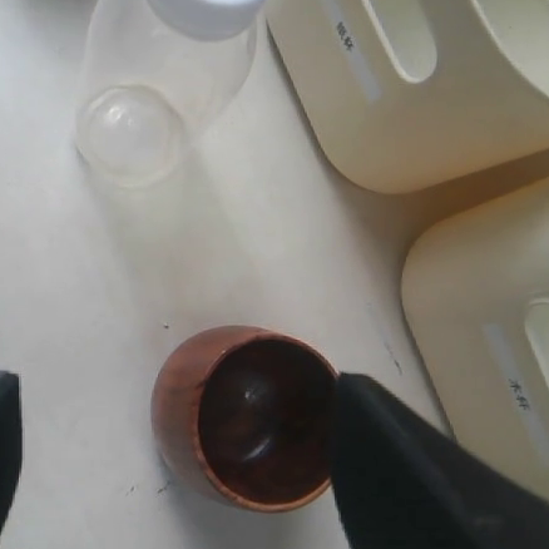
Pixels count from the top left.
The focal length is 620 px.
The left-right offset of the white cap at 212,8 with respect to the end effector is 0.4 in right.
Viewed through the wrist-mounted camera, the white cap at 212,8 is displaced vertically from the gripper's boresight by 3.0 in up.
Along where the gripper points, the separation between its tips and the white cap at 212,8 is 3.5 in.
